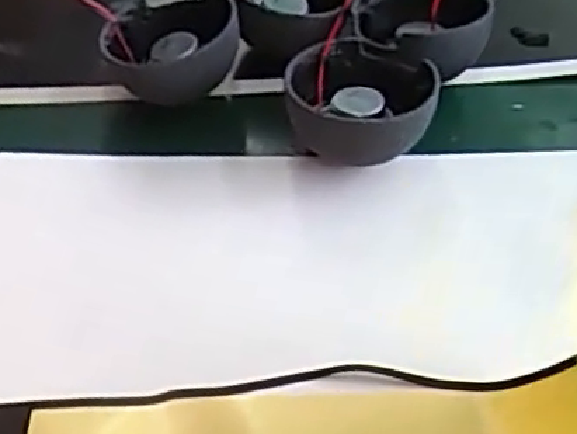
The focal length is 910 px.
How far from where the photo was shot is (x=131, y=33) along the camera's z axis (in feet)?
1.358

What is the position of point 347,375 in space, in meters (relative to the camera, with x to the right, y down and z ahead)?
(0.019, 0.052, 0.304)

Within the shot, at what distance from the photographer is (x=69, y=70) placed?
16.62 inches

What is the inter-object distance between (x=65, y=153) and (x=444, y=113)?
0.172m

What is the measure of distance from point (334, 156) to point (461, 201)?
0.180 feet

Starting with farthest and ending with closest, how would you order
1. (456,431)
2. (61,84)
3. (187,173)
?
(61,84), (187,173), (456,431)

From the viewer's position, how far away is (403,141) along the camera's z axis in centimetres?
36.7

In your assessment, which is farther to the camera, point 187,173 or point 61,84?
point 61,84

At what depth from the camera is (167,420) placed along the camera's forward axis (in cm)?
29.2

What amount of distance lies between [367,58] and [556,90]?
96 mm

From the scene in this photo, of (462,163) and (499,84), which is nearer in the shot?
(462,163)

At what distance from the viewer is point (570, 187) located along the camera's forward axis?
15.01 inches

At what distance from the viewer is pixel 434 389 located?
0.989ft

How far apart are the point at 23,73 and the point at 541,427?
27.7 centimetres

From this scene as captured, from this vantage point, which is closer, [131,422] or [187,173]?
[131,422]

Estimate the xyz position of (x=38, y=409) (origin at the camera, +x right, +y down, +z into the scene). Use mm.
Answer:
(-81, 62, 294)

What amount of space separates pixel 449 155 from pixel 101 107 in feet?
0.518

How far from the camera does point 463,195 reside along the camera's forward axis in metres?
0.376

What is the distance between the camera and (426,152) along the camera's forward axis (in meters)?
0.387

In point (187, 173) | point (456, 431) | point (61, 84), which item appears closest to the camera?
point (456, 431)

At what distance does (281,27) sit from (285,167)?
7.2 cm

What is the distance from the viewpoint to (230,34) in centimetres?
38.8

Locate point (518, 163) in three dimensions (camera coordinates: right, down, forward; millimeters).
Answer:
(97, -23, 387)
